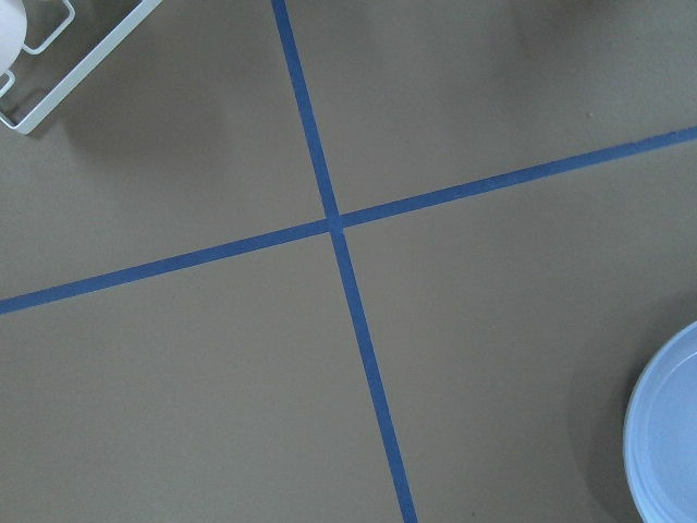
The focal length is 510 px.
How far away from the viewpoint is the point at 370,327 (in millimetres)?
365

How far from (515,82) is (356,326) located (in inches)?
8.47

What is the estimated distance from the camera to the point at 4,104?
1.186ft

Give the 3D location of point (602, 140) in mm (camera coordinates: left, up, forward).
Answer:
(-188, 92, 375)

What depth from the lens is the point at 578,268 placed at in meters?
0.371

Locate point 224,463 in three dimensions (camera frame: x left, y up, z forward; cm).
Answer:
(8.8, -14.1, 35.9)

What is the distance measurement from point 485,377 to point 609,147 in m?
0.193

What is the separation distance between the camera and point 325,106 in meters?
0.371

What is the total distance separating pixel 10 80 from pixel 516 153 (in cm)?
36.9

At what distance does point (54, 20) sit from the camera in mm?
364

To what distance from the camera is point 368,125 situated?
1.219 feet

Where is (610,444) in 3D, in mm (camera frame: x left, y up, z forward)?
(-189, -130, 366)

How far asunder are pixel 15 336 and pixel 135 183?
13.8 centimetres

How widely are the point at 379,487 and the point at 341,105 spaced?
27.7 cm

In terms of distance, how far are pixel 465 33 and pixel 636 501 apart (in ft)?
1.178

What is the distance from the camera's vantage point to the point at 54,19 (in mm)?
364

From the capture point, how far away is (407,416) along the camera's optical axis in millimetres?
363

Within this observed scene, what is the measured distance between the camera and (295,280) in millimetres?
366
